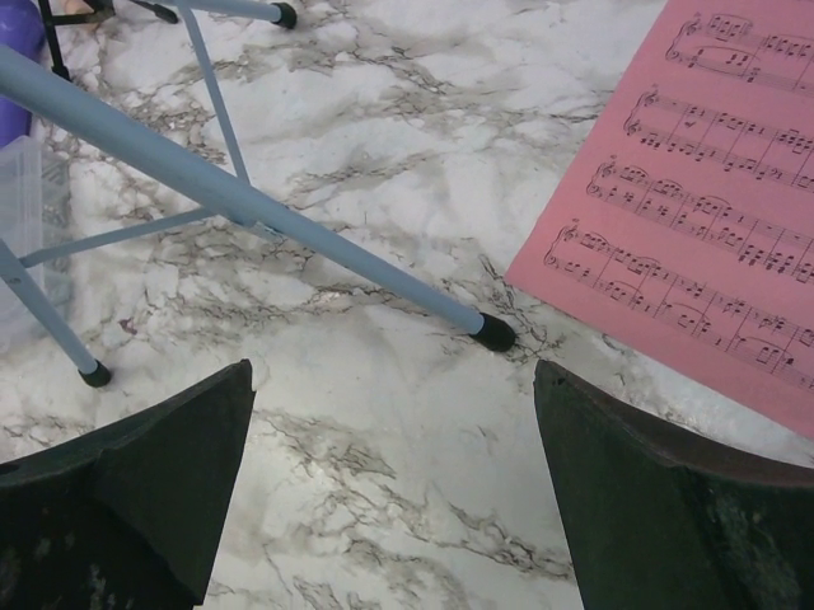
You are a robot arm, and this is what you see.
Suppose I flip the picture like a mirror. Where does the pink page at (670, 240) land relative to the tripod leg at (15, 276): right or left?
left
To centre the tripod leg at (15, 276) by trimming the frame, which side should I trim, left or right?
right
